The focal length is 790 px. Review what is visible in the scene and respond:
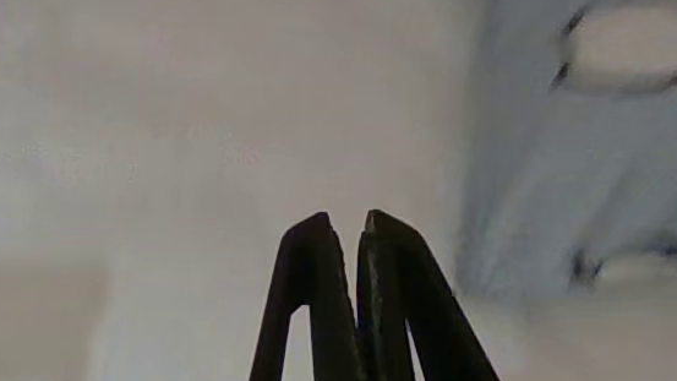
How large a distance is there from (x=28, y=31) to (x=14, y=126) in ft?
0.34

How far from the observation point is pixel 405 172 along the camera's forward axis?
589 millimetres

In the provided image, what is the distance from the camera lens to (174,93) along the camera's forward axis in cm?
62.6

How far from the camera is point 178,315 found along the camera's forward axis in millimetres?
520

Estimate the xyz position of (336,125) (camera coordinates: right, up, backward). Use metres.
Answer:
(-0.004, 0.048, -0.612)

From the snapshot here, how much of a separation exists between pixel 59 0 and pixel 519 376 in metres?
0.49

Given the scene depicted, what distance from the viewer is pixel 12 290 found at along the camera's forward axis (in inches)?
20.71

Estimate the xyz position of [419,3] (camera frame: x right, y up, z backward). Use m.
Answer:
(0.066, 0.158, -0.694)

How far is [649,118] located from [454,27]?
0.806ft

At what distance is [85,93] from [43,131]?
0.153 ft

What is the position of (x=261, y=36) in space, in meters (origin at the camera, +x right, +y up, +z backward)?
(-0.066, 0.126, -0.664)

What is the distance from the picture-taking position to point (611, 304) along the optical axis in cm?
52.5

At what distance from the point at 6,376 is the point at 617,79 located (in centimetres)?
42.7

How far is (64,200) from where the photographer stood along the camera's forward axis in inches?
22.26

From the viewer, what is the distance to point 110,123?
0.61 metres

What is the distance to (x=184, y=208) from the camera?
0.56 metres

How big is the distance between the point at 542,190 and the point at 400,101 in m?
0.18

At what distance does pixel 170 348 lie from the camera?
509 millimetres
